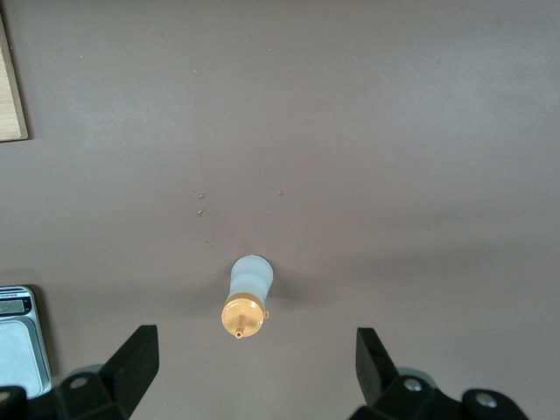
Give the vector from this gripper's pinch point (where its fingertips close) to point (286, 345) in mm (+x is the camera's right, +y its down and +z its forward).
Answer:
(19, 181, 444)

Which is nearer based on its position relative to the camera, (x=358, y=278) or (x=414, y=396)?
(x=414, y=396)

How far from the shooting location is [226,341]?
0.605 m

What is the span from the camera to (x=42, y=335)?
0.600 meters

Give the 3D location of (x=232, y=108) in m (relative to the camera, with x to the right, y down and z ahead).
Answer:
(-0.079, -0.162, 0.535)

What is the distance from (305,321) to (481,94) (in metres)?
0.474

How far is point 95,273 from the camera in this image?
0.582m

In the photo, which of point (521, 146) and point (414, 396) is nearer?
point (414, 396)

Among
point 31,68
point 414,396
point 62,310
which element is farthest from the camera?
point 62,310

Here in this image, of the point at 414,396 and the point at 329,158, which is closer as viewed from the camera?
the point at 414,396

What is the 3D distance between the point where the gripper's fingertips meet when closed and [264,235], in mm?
408

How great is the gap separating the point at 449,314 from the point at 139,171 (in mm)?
587

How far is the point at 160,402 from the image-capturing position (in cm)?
62.7

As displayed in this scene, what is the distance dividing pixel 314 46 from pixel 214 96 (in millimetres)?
173

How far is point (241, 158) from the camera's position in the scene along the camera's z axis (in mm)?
549

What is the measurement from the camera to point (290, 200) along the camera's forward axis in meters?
0.561

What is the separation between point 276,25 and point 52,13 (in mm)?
340

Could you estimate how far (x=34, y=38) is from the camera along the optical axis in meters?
0.516

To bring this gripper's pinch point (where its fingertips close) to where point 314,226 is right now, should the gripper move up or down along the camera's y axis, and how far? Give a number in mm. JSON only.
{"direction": "up", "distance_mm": 35}

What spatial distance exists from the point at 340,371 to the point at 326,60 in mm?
537

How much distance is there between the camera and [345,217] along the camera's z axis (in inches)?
22.30

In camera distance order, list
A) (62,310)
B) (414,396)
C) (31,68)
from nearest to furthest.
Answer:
(414,396) → (31,68) → (62,310)

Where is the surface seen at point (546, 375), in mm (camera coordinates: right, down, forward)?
(487, 303, 620)

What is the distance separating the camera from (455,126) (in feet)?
1.777

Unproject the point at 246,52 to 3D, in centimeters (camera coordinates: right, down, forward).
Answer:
(-5.6, -24.6, 52.1)

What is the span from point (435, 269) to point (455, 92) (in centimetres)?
29.5

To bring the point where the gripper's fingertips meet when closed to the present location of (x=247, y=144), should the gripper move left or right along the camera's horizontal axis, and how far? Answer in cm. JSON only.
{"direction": "left", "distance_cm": 4.6}
